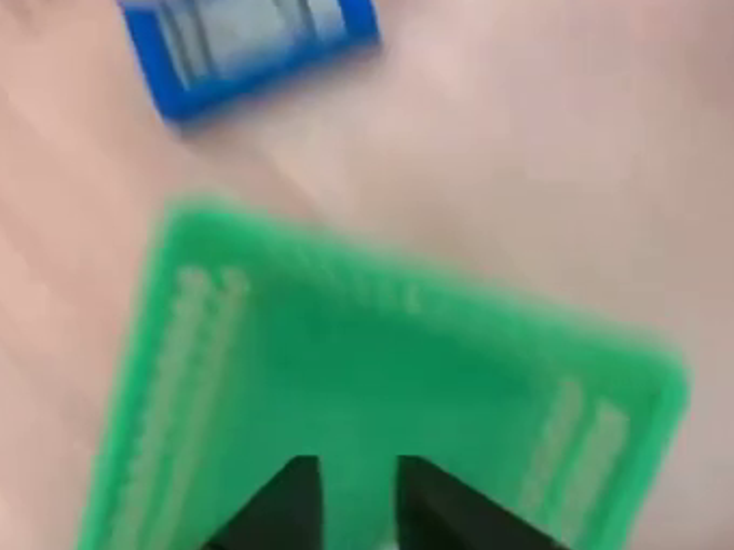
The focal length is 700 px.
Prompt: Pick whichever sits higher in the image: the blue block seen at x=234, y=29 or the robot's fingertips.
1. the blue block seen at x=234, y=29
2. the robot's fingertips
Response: 1. the blue block seen at x=234, y=29

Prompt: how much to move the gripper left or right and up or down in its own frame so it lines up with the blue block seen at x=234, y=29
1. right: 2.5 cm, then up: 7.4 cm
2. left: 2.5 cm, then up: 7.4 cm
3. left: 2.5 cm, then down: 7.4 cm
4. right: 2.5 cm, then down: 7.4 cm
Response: 2. left: 2.5 cm, then up: 7.4 cm

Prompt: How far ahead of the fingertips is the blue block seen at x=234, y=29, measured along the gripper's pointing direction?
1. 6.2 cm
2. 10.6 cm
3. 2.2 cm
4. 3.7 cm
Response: 2. 10.6 cm

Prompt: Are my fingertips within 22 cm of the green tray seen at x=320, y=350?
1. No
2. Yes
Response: 2. Yes

